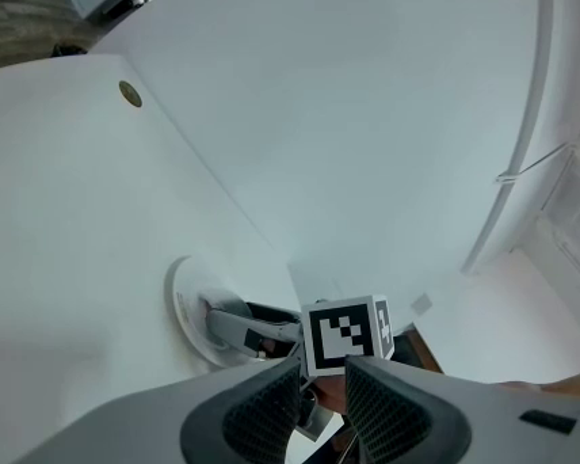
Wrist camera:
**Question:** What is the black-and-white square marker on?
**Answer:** The marker is on a white cube.

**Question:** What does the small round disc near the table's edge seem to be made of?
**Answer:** It seems to be made of brass-coloured metal.

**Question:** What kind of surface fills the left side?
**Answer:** It is a plain, smooth white tabletop.

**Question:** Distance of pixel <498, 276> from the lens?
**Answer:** 1.588 m.

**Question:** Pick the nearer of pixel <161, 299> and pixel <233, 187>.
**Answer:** Pixel <161, 299>.

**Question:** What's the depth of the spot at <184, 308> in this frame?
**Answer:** 0.243 m.

